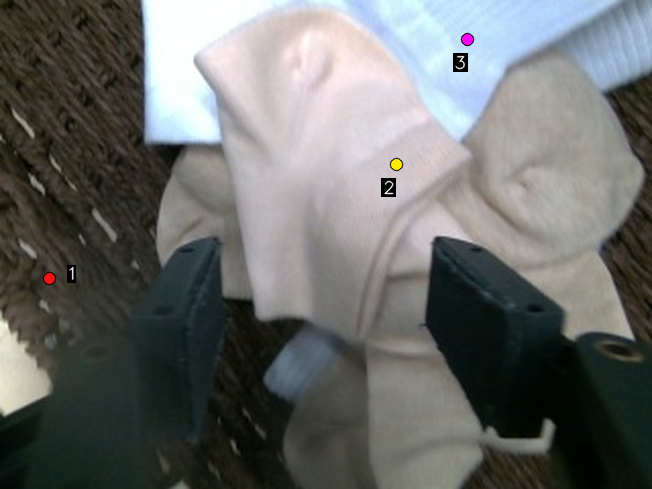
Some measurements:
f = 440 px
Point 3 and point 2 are 0.051 metres apart.
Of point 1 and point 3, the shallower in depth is point 1.
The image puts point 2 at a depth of 0.126 metres.
